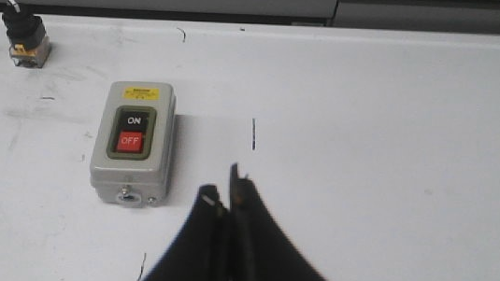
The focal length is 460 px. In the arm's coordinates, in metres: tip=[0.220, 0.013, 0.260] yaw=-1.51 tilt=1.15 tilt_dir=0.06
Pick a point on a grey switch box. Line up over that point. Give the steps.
Grey switch box: pixel (130, 163)
Going straight down, the gripper lands: below the image
Offset right in the image ≈ -0.075 m
Offset up in the image ≈ 0.149 m
Image right, in the arm's axes = (cos(yaw), sin(yaw)) = (cos(-1.51), sin(-1.51)) = (0.061, -0.998)
Image up, in the arm's axes = (-sin(yaw), cos(yaw)) = (0.998, 0.061)
Move = offset right × image right + offset up × image up = -0.075 × (0.061, -0.998) + 0.149 × (0.998, 0.061) = (0.144, 0.084) m
New position = tip + move = (0.220, 0.013) + (0.144, 0.084) = (0.364, 0.097) m
Length of the move = √(0.144² + 0.084²) = 0.167 m
Lined up already (within 0.02 m)? 0.167 ≥ 0.02, so no
